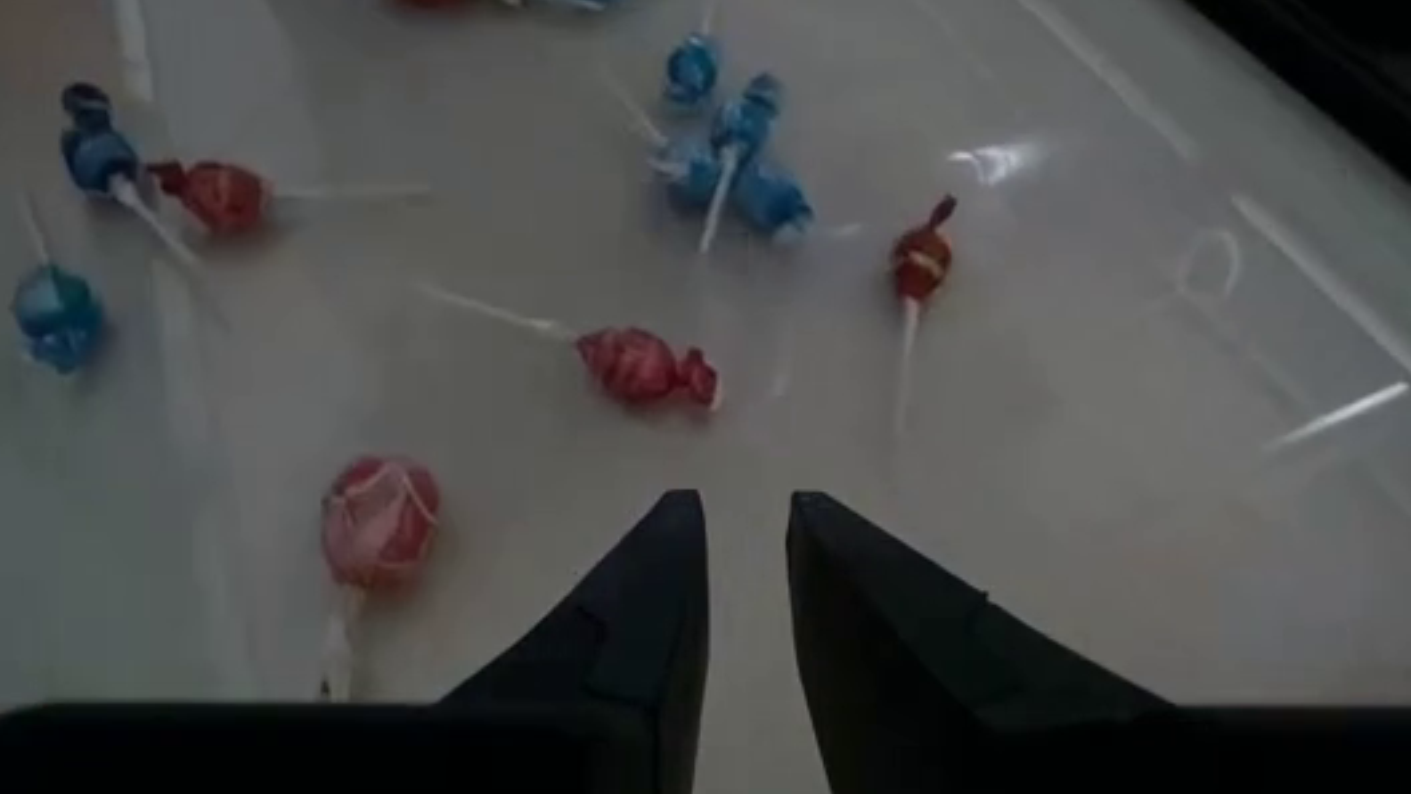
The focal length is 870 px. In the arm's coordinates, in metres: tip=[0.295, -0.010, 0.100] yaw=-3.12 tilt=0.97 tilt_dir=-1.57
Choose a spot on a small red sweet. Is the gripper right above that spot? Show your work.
Small red sweet: at (920, 260)
Spot straight below the gripper: (701, 732)
Error right in the picture ≈ 0.070 m
Error up in the picture ≈ 0.139 m
Picture right, in the arm's axes = (cos(yaw), sin(yaw)) = (cos(-3.12), sin(-3.12)) = (-1.000, -0.022)
Picture up, in the arm's axes = (-sin(yaw), cos(yaw)) = (0.022, -1.000)
Move = error right * picture right + error up * picture up = 0.070 * (-1.000, -0.022) + 0.139 * (0.022, -1.000) = (-0.067, -0.141) m
New position = tip + move = (0.295, -0.010) + (-0.067, -0.141) = (0.228, -0.151) m
Length of the move = sqrt((-0.067)^2 + (-0.141)^2) = 0.156 m
Lined up (within 0.02 m)? 0.156 >= 0.02, so no
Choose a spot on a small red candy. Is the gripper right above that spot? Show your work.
Small red candy: at (220, 188)
Spot straight below the gripper: (701, 732)
Error right in the picture ≈ -0.147 m
Error up in the picture ≈ 0.151 m
Picture right, in the arm's axes = (cos(yaw), sin(yaw)) = (cos(-3.12), sin(-3.12)) = (-1.000, -0.022)
Picture up, in the arm's axes = (-sin(yaw), cos(yaw)) = (0.022, -1.000)
Move = error right * picture right + error up * picture up = -0.147 * (-1.000, -0.022) + 0.151 * (0.022, -1.000) = (0.150, -0.148) m
New position = tip + move = (0.295, -0.010) + (0.150, -0.148) = (0.445, -0.158) m
Length of the move = sqrt(0.150^2 + (-0.148)^2) = 0.211 m
Lined up (within 0.02 m)? 0.211 >= 0.02, so no
